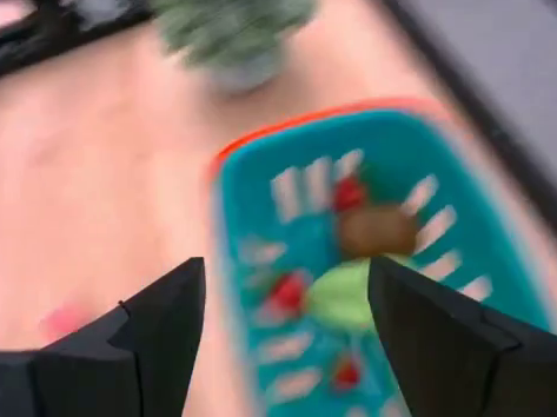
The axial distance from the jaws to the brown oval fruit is 14.4 cm.
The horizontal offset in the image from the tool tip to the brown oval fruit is 7.8 cm right.
